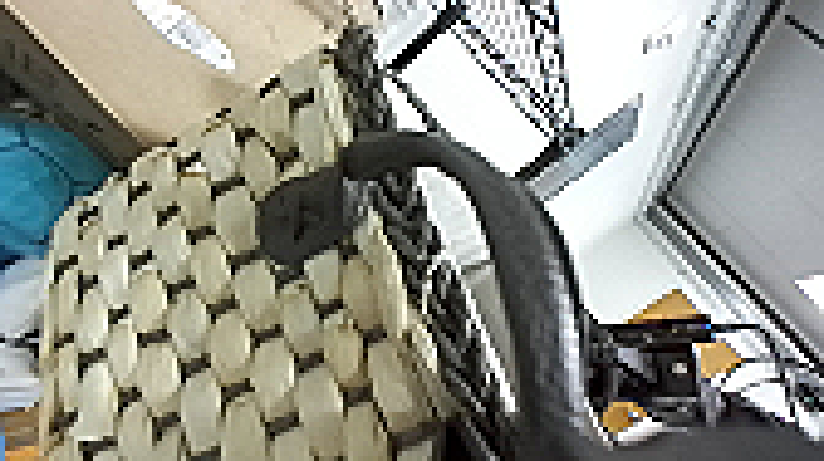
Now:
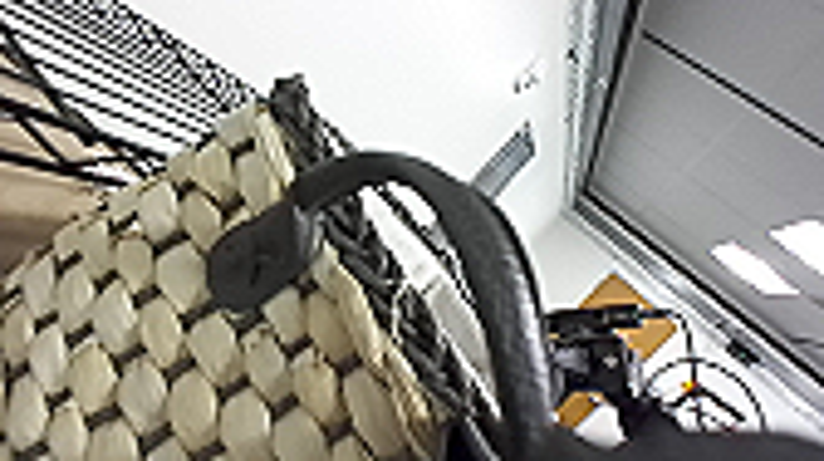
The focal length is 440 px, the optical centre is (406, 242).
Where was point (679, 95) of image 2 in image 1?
[806, 98]
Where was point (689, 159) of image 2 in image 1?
[799, 174]
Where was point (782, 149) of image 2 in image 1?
out of view
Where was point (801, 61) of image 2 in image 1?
out of view
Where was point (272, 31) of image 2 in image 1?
out of view
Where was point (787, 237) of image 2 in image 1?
out of view
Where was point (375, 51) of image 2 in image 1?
out of view
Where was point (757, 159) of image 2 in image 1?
out of view
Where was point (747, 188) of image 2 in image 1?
out of view
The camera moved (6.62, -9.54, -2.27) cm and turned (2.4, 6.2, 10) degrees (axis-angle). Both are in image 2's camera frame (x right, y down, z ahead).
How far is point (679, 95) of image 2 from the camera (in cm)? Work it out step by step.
In image 1: (806, 98)
Lens distortion: small
With the camera's turn undone = (806, 98) rotated by (-2.4, -6.2, -10) degrees = (696, 72)
Disparity in y = 72 - 95 = -23 px
Pixels from centre = 72 - 242 = -170 px
Depth = (focal length * move down - pixels from centre * move ahead) / disparity = (440 * (-9.54) - (-170) * (-2.27)) / (-23) = (-4197.6 - 385.9) / (-23) = -4583.5 / (-23) = 199.3 cm
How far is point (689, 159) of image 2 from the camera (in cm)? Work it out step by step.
In image 1: (799, 174)
Lens distortion: small
With the camera's turn undone = (799, 174) rotated by (-2.4, -6.2, -10) degrees = (704, 140)
Disparity in y = 140 - 159 = -19 px
Pixels from centre = 140 - 242 = -102 px
Depth = (focal length * move down - pixels from centre * move ahead) / disparity = (440 * (-9.54) - (-102) * (-2.27)) / (-19) = (-4197.6 - 231.54) / (-19) = -4429.14 / (-19) = 233.1 cm
